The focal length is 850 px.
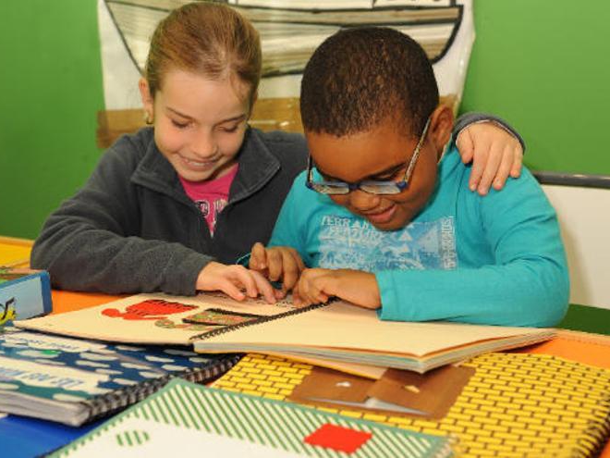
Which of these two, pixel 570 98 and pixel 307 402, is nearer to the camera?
pixel 307 402

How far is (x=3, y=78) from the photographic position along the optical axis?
2.91 m

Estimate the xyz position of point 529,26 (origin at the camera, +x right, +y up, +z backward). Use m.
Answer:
(0.54, 0.49, -2.07)

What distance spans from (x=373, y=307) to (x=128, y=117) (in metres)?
1.88

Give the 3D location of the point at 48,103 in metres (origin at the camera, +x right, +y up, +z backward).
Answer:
(-0.87, 0.42, -2.84)

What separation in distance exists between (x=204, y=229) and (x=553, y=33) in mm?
1065

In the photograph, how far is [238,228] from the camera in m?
1.47

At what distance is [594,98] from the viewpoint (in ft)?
6.67

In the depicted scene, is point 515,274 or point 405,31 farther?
point 405,31

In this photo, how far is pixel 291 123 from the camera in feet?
7.74

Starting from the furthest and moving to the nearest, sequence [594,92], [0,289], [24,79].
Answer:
[24,79] > [594,92] > [0,289]

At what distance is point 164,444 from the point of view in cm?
56

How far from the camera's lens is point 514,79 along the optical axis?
2111 millimetres

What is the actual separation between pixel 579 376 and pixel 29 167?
252 cm

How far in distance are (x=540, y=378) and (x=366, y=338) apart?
0.16 meters

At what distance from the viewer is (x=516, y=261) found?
1.00 meters

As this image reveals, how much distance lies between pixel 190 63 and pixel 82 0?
1.58 metres

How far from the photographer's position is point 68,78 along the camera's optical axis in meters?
2.78

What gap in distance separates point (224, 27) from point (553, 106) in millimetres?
1033

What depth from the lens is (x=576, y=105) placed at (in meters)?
2.06

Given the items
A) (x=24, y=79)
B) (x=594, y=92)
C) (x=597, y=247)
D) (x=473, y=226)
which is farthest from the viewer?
(x=24, y=79)

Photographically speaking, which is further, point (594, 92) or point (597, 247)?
point (594, 92)

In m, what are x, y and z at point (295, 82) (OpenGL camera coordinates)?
(-0.03, 0.40, -2.35)
